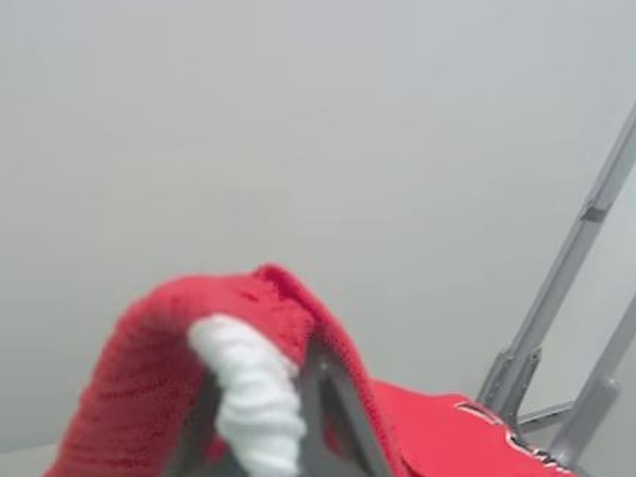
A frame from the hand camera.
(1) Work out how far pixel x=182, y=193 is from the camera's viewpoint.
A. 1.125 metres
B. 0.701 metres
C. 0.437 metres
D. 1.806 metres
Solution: B. 0.701 metres
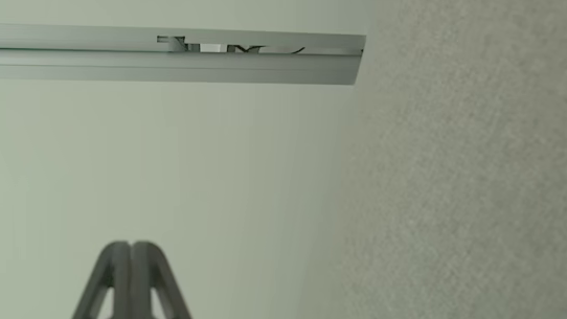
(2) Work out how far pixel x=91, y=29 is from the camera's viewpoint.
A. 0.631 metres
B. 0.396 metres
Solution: A. 0.631 metres
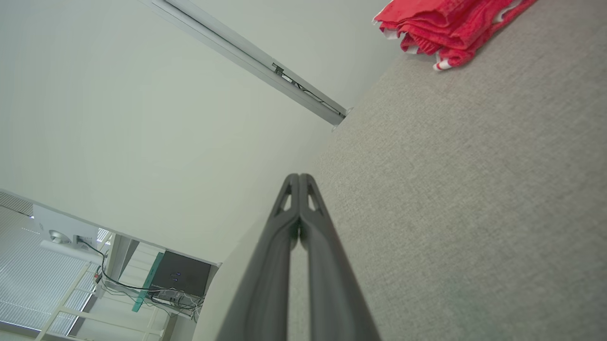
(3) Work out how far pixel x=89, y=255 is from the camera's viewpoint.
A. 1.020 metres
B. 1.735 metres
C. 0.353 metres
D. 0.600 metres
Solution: A. 1.020 metres
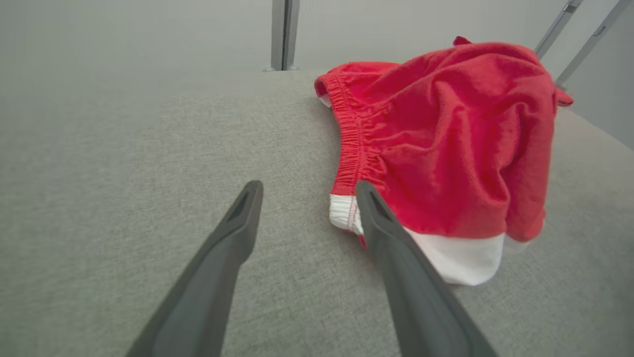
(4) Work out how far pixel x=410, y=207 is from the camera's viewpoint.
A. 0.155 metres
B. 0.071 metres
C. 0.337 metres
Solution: A. 0.155 metres
